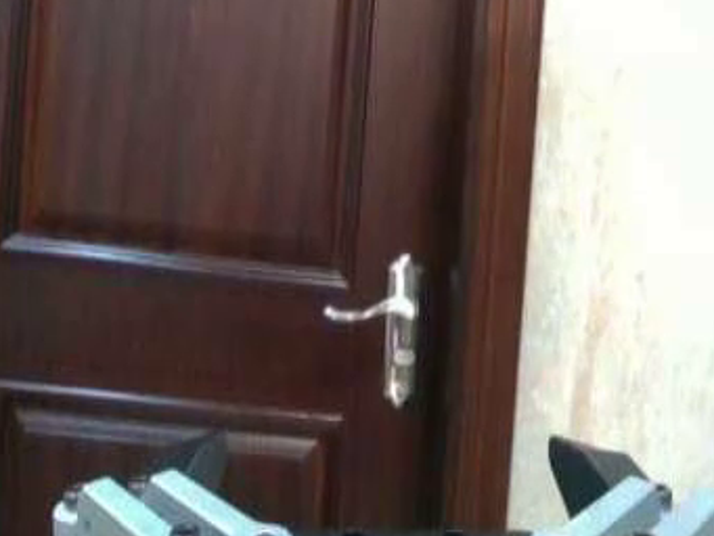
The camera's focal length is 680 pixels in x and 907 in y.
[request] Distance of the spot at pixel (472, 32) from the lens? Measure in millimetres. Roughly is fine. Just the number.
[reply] 799
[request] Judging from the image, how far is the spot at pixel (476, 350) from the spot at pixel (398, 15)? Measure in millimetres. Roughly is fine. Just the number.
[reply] 331
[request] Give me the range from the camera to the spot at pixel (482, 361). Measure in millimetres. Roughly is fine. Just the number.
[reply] 757
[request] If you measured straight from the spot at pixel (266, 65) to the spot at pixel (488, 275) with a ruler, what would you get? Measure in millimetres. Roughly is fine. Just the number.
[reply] 334
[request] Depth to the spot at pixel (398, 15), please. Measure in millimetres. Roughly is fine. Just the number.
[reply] 852
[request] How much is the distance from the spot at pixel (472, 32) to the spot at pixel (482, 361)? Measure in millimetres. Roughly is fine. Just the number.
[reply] 289
